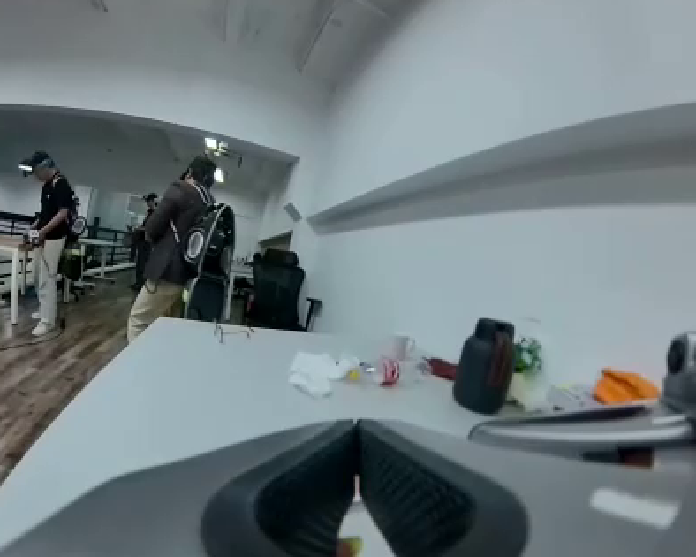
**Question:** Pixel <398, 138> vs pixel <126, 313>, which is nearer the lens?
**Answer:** pixel <398, 138>

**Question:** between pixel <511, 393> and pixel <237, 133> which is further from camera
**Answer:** pixel <237, 133>

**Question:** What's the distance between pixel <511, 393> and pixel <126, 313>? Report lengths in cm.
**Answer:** 333.2 cm

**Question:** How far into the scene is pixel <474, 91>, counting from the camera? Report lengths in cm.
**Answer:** 79.6 cm

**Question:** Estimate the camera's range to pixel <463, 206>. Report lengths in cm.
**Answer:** 98.1 cm

